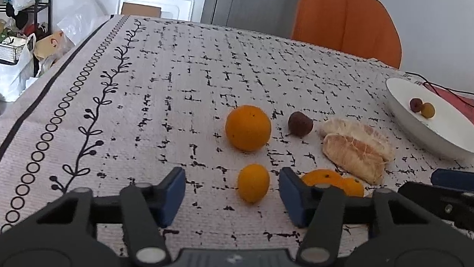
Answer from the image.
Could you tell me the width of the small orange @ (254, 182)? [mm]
23 mm.
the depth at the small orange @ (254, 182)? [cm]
18.3 cm.
